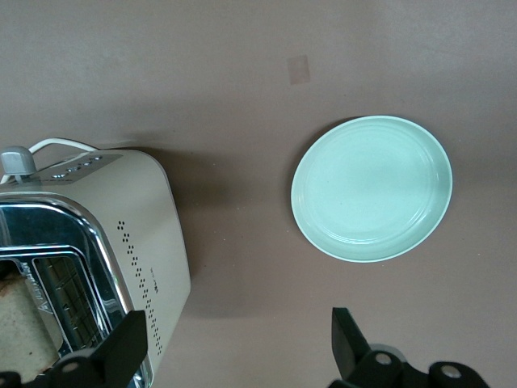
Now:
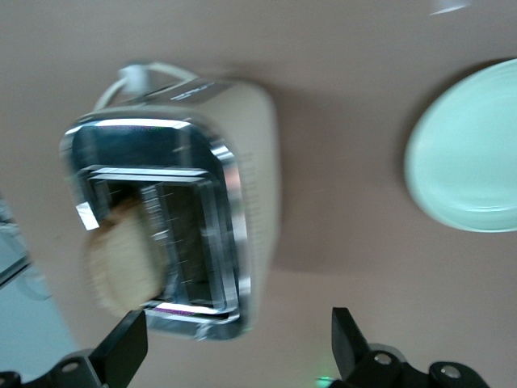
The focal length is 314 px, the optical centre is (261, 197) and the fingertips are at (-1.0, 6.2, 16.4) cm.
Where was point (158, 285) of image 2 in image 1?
[52, 356]
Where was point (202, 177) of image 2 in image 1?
[70, 250]
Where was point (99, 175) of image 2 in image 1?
out of view
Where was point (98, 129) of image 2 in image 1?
out of view
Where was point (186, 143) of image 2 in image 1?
[50, 222]
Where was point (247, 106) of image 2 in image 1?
[131, 175]
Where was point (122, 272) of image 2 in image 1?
[5, 348]
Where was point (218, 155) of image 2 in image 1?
[81, 230]
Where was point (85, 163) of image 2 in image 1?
out of view
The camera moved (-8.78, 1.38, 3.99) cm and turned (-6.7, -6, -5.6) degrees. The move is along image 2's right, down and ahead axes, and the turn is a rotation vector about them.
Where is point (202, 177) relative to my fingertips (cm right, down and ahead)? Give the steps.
Match in image 1: (70, 250)
Lens distortion: small
Without the rotation = (70, 250) rotated by (6.7, 6, 5.6) degrees = (112, 195)
Disparity in x = 112 - 202 = -90 px
Pixels from centre = 112 - 261 = -149 px
Depth = (focal length * move right - pixels from centre * move ahead) / disparity = (314 * (-8.78) - (-149) * 3.99) / (-90) = (-2756.92 - (-594.51)) / (-90) = -2162.41 / (-90) = 24.0 cm
Right of the camera = (x - centre x) * depth / focal length = (202 - 261) * 24.0 / 314 = -4.5 cm
Down from the camera = (y - centre y) * depth / focal length = (177 - 197) * 24.0 / 314 = -1.5 cm
Offset = (right, down, depth) - fingertips = (-4.5, -1.5, 24.0) - (-1.0, 6.2, 16.4) = (-3.5, -7.7, 7.6) cm
If I closed now, would that point be between the fingertips? no
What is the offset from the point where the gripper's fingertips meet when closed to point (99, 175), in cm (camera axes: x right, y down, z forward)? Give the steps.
Match in image 1: out of view, so can't triangulate
Depth by eye ~ 25.4 cm
Right of the camera = (x - centre x) * depth / focal length = (99 - 261) * 25.4 / 314 = -13.1 cm
Down from the camera = (y - centre y) * depth / focal length = (175 - 197) * 25.4 / 314 = -1.8 cm
Offset = (right, down, depth) - fingertips = (-13.1, -1.8, 25.4) - (-1.0, 6.2, 16.4) = (-12.1, -8.0, 9.0) cm
If I closed now, would that point be between the fingertips? no
